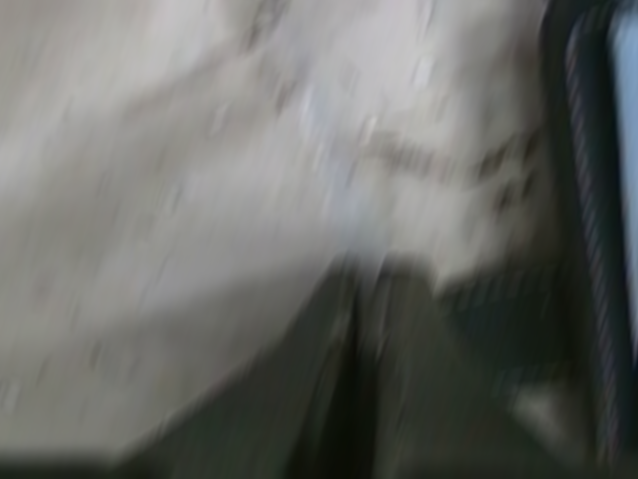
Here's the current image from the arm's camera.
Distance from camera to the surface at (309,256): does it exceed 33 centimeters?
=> no
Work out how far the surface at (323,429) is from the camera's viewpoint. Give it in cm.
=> 9 centimeters
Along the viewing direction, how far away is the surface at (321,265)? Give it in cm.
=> 15 centimeters
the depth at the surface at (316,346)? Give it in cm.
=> 11 centimeters
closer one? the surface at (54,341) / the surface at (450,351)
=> the surface at (450,351)
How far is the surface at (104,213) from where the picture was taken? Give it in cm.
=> 14 centimeters
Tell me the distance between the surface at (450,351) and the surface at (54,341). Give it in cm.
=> 6 centimeters
